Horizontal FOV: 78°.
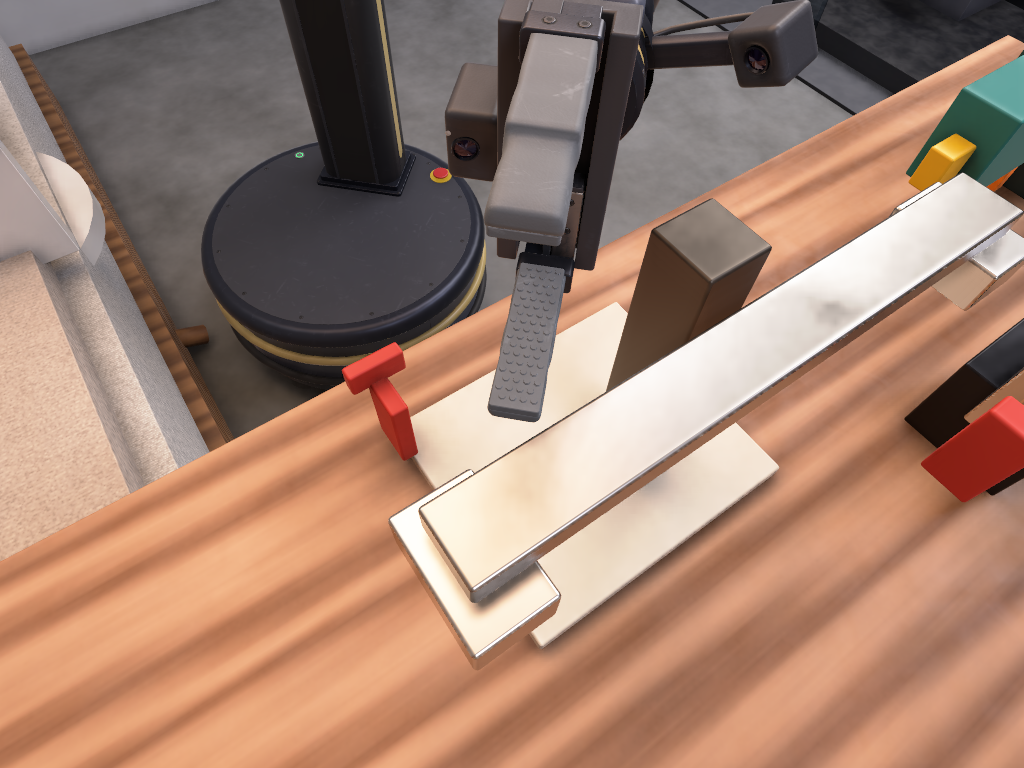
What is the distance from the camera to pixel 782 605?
0.43 m

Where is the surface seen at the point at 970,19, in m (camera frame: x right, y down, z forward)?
(1.530, -1.216, 2.124)

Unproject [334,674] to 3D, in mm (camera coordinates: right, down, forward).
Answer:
(-111, 182, 400)

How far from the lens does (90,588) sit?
1.391 feet

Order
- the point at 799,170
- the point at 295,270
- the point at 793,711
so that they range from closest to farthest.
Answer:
1. the point at 793,711
2. the point at 799,170
3. the point at 295,270

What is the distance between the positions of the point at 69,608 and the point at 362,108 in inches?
40.89

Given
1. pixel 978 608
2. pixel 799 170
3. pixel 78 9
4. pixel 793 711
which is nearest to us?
pixel 793 711

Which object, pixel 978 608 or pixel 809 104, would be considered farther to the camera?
pixel 809 104

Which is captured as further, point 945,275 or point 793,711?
point 793,711

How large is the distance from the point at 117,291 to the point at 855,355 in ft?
3.81

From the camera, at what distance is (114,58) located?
6.718 feet

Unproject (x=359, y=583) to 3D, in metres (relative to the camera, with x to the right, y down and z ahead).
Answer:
(-0.103, 0.135, 0.430)

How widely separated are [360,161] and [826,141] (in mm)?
930

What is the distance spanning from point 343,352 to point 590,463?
3.468 feet

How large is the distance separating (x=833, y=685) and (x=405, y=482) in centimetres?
31.3

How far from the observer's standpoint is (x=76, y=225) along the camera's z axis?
1.02 m

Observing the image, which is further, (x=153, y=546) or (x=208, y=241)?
(x=208, y=241)

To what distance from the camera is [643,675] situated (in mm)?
404

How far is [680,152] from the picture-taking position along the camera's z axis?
6.118 ft

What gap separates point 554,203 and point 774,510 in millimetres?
379

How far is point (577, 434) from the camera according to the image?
253 millimetres

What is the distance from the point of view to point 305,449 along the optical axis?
48.2 centimetres

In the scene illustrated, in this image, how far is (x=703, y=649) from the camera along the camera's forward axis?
41.3cm
